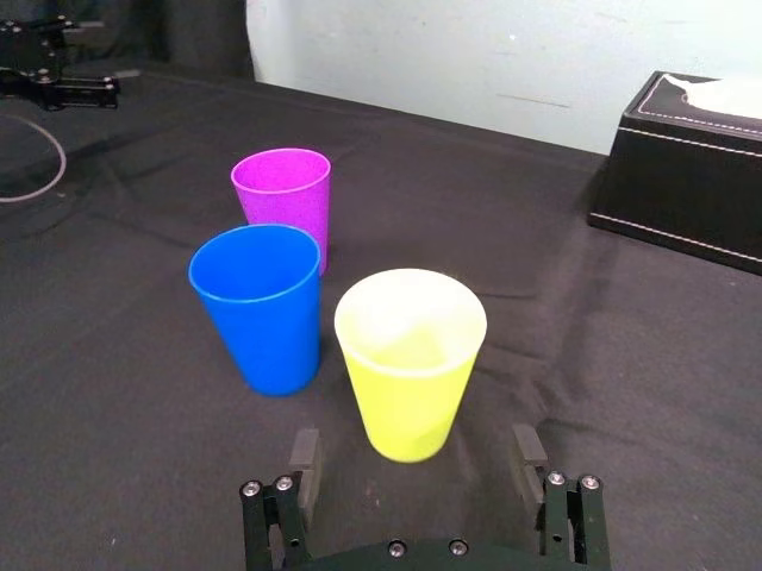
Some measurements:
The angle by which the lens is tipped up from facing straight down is 50 deg.
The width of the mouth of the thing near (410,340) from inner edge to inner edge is 0.057m.
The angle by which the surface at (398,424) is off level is 82 deg.
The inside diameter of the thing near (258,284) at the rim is 0.061m.
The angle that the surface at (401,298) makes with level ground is 80 deg.
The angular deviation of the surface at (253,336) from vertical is 8 deg.
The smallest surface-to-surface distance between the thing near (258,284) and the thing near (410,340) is 0.022m.
